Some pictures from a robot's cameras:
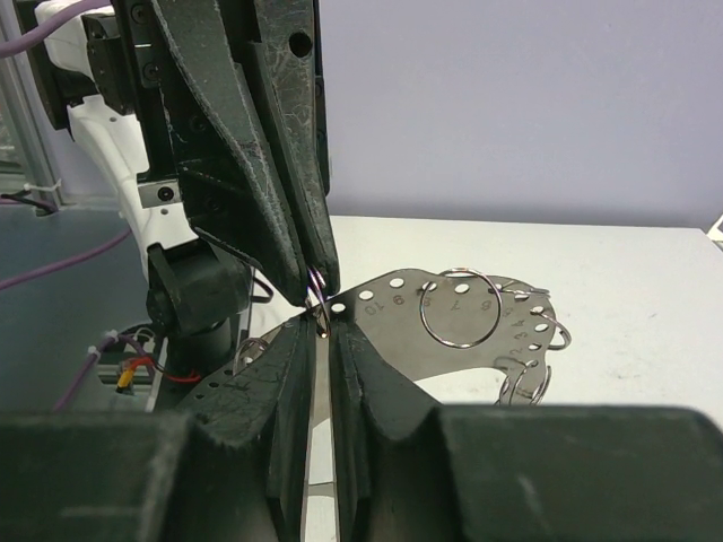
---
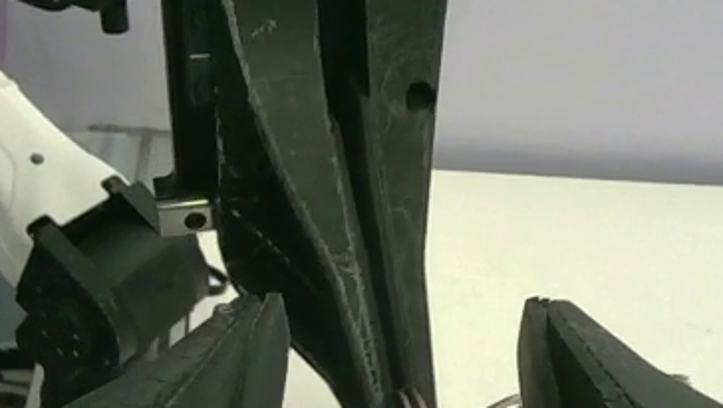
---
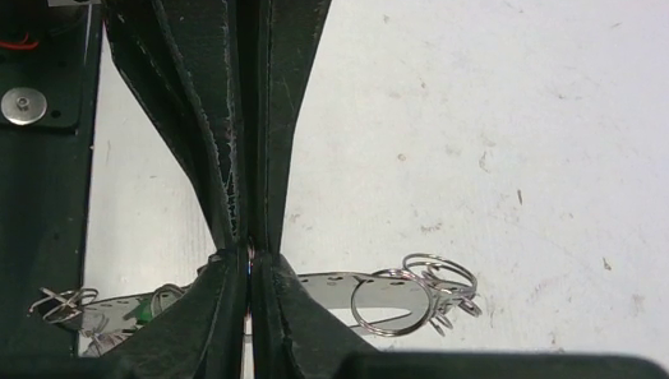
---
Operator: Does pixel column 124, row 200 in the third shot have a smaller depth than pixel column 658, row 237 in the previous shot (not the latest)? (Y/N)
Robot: Y
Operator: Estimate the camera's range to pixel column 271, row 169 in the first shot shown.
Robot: 13.7 centimeters
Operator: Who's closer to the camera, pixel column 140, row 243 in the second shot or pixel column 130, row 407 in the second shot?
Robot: pixel column 130, row 407 in the second shot
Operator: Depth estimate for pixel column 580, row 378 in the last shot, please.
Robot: 3.6 centimeters
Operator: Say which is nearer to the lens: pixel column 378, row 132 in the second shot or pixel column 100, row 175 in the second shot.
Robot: pixel column 378, row 132 in the second shot
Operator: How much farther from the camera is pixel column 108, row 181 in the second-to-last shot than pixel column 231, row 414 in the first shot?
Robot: 38.0 centimeters
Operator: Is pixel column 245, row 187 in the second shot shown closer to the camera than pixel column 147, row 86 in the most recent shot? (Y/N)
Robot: N
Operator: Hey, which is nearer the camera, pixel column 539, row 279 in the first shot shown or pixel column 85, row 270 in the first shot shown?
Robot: pixel column 85, row 270 in the first shot shown
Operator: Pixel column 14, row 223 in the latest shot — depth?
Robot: 32.8 centimeters
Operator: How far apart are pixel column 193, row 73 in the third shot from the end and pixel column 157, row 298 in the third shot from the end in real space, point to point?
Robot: 29.9 centimeters
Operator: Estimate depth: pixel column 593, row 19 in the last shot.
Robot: 61.1 centimeters
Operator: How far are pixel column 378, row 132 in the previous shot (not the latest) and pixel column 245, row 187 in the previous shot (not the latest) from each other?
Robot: 4.4 centimeters
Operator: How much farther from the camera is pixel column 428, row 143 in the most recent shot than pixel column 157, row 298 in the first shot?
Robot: 7.6 centimeters
